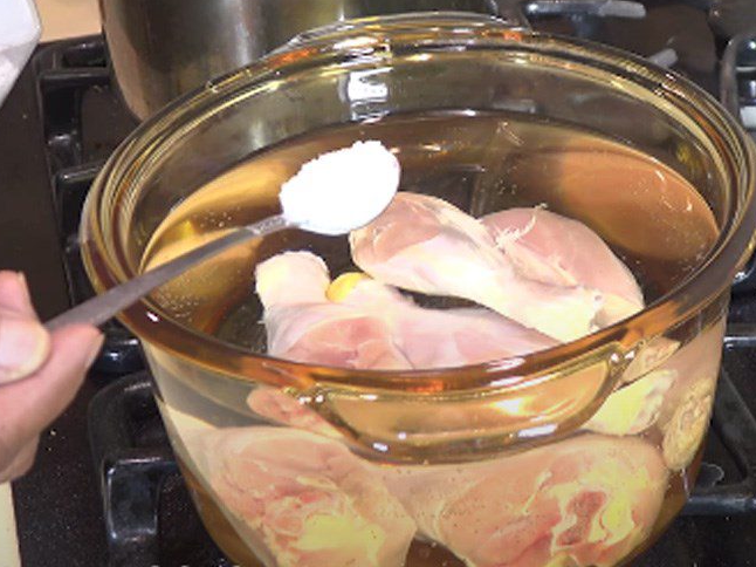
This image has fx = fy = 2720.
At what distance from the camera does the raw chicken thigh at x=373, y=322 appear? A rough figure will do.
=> approx. 106cm
